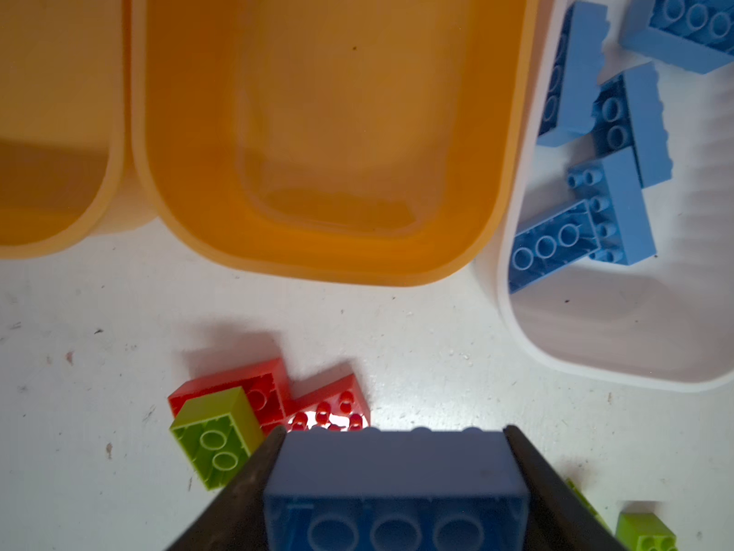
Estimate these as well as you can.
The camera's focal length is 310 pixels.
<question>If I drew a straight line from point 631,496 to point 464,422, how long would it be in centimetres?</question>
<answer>15.8cm</answer>
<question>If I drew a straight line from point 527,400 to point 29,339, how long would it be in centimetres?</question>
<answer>33.7cm</answer>
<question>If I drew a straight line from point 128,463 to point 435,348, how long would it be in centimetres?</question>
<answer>22.3cm</answer>
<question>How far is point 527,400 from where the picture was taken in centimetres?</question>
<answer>22.2cm</answer>
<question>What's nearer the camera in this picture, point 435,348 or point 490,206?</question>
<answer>Point 490,206</answer>
